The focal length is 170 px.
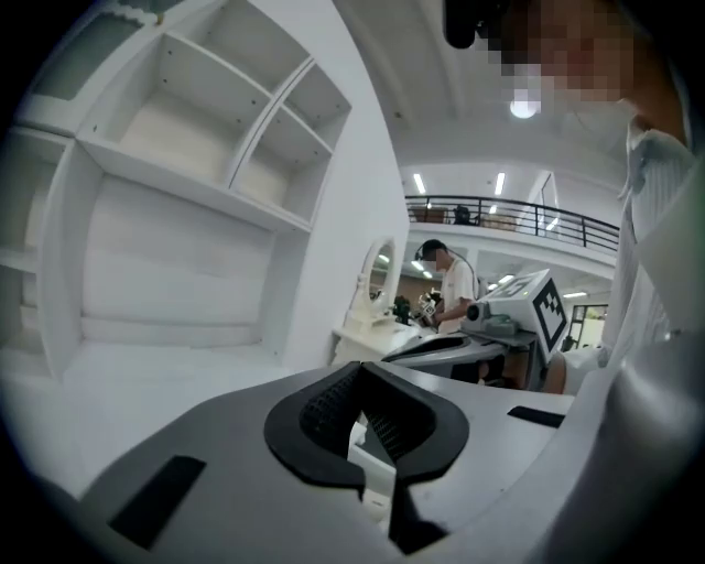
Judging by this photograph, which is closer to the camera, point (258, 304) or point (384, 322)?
point (258, 304)

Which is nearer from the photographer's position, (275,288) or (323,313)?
(275,288)

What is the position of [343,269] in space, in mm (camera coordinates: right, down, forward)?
(-83, -81, 1139)

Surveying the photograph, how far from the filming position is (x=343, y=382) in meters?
0.086

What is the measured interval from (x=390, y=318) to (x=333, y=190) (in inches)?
51.78

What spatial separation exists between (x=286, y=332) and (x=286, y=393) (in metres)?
0.559

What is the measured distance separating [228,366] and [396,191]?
195.2 centimetres

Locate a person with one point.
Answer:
[447, 280]

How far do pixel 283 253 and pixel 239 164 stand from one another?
0.366 meters

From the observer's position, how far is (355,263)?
1248mm

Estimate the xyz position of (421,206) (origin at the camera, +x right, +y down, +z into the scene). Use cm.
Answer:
(180.2, -204.0, 416.3)

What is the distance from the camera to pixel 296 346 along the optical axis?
903 mm

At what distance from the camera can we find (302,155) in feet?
1.892

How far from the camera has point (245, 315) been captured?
0.634 metres

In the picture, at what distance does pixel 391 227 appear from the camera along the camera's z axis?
1704 mm

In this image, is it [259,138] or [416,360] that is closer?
[416,360]

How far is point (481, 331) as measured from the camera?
0.471 feet

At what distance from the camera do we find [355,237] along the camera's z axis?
3.883ft
